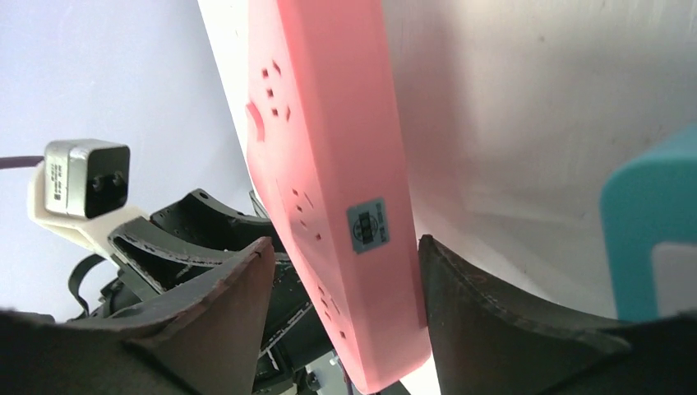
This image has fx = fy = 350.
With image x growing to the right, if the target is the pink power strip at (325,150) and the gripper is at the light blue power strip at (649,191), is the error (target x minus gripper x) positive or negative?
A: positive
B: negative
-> B: negative
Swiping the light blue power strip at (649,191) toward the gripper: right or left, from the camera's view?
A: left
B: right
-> A: left
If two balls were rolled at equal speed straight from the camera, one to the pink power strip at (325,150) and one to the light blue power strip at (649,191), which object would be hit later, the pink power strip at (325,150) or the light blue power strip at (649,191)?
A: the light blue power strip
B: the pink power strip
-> B: the pink power strip
